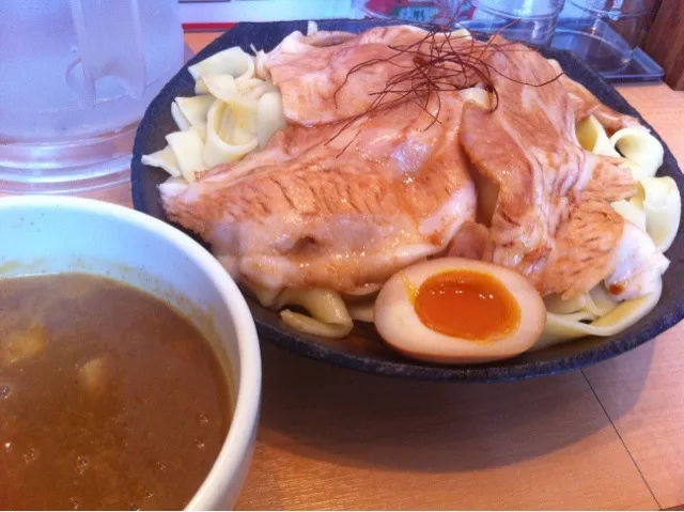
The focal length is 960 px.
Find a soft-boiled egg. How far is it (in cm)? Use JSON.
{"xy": [459, 311], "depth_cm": 30.6}
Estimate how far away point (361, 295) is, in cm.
32.6
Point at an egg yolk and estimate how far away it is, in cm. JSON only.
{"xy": [467, 306], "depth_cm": 30.7}
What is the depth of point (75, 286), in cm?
25.6
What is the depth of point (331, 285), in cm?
32.1
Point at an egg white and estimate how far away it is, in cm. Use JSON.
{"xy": [444, 345], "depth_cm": 29.3}
